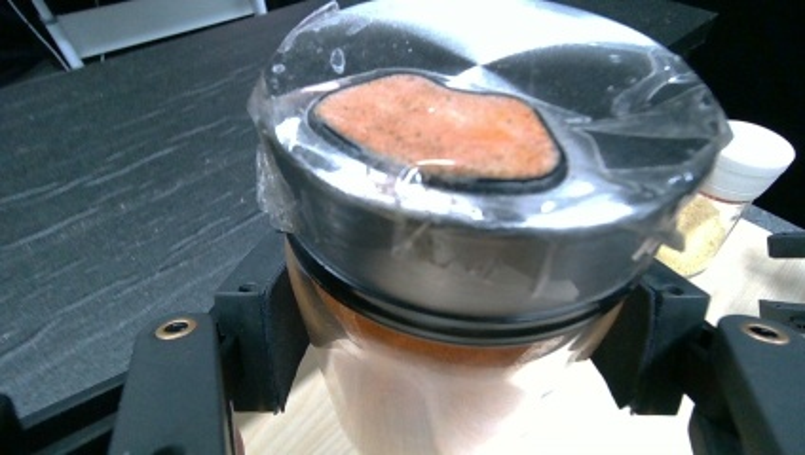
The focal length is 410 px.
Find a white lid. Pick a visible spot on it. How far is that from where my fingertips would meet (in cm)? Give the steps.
Where the fingertips would meet: pixel (437, 255), depth ~ 11.4 cm
White lid: pixel (756, 156), depth ~ 28.5 cm
Forward = object depth - fingertip depth = 28.5 - 11.4 = 17.1 cm
Right of the fingertips ~ 23.8 cm
Down from the fingertips ~ -5.8 cm
Total distance = sqrt(forward**2 + right**2 + down**2) = sqrt(17.1**2 + 23.8**2 + (-5.8)**2) = 29.9 cm
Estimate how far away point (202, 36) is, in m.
0.24
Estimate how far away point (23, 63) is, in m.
1.70
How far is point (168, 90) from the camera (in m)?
0.20
